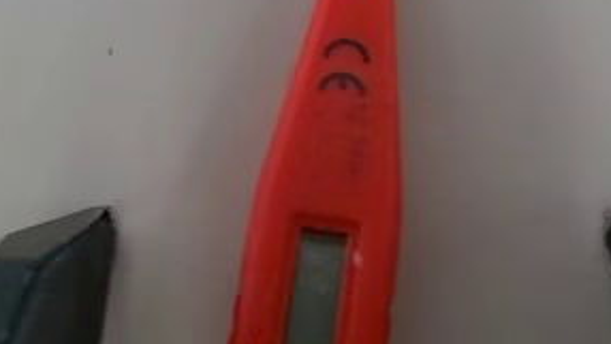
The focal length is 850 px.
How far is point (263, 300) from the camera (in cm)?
9.1
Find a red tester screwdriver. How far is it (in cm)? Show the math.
Position in the image: (327, 300)
Edge pixels: (249, 227), (397, 252)
Apparent span = √((397 − 249)² + (252 − 227)²) = 150 px
True span ≈ 1.6 cm
Distance = focal length × true span ÷ apparent span = 850 × 1.6 ÷ 150 = 9.1 cm
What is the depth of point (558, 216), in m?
0.101
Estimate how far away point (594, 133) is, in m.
0.104
